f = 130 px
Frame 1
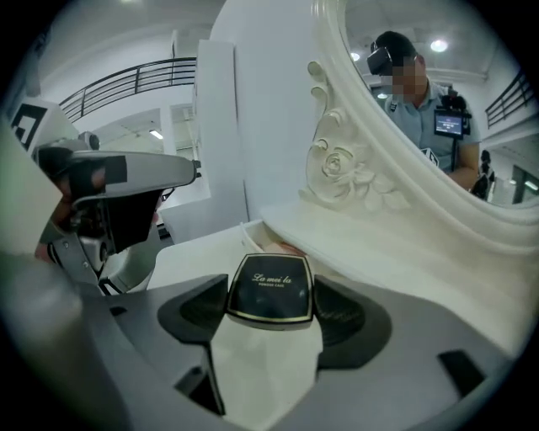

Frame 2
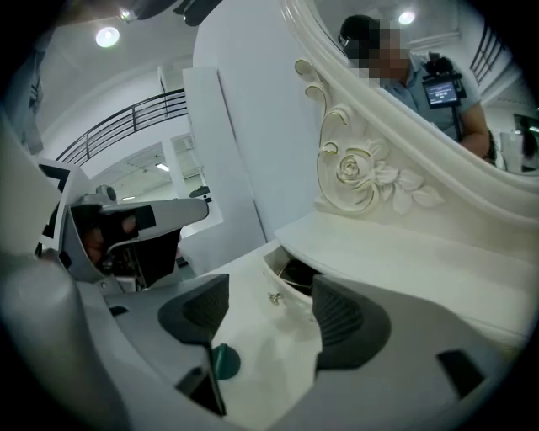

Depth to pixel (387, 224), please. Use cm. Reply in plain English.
15.6 cm.
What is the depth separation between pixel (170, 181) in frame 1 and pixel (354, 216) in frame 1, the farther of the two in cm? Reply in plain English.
12.8 cm.
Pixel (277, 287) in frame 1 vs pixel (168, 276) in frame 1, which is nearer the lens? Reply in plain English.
Pixel (277, 287) in frame 1, it seems.
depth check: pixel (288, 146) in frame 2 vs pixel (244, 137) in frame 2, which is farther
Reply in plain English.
It would be pixel (244, 137) in frame 2.
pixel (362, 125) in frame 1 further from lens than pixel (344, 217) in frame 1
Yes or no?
No
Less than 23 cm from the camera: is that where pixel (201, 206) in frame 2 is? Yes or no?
Yes
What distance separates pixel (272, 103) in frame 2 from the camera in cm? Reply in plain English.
Maybe 32.8 cm.
